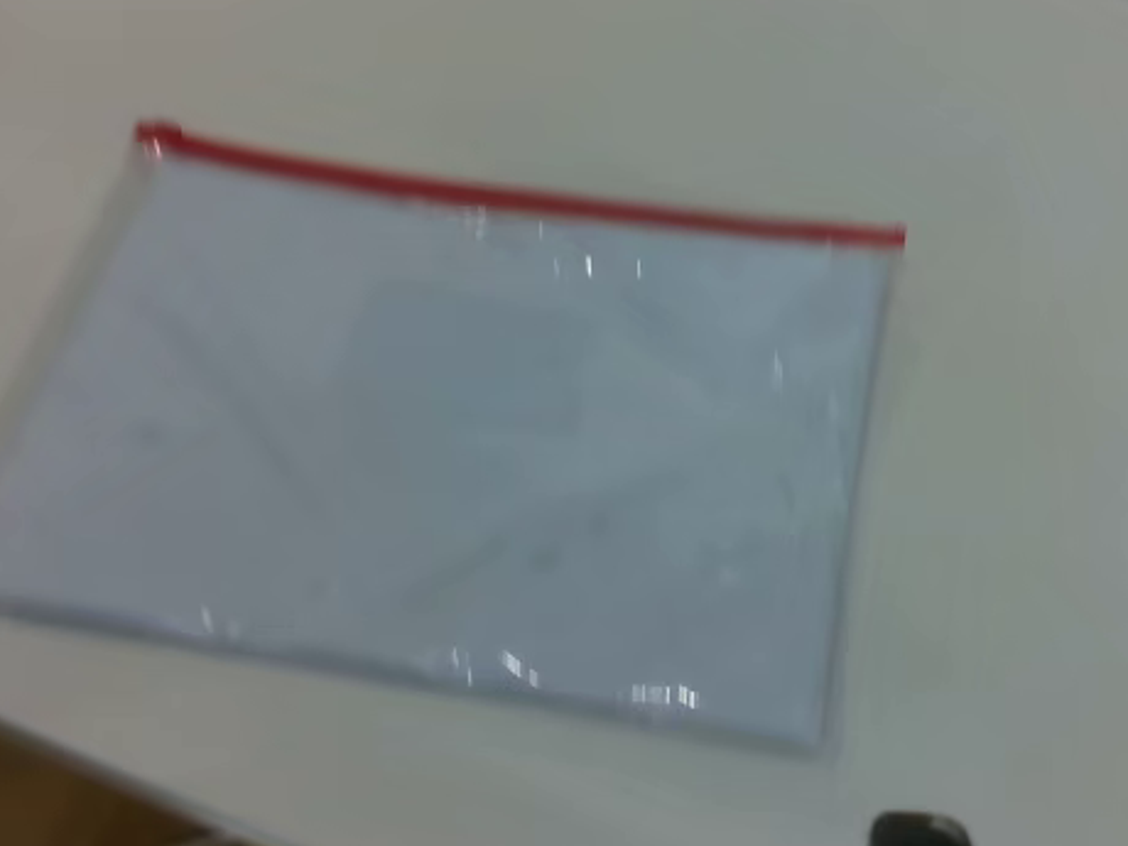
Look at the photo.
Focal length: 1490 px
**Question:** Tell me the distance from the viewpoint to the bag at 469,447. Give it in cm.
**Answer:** about 56.2 centimeters

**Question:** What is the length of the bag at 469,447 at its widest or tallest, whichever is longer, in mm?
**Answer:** about 314 millimeters

